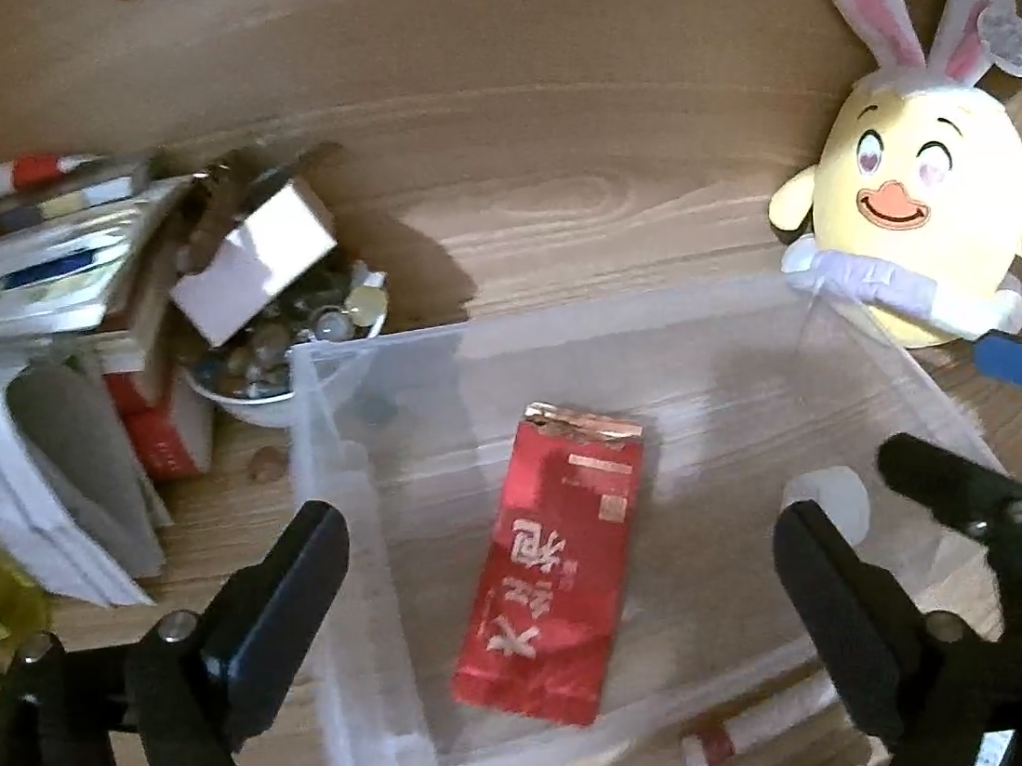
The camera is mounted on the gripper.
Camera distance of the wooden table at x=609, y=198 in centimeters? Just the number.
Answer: 34.6
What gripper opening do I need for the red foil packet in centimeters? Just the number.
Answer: 5.5
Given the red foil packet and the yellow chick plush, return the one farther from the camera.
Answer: yellow chick plush
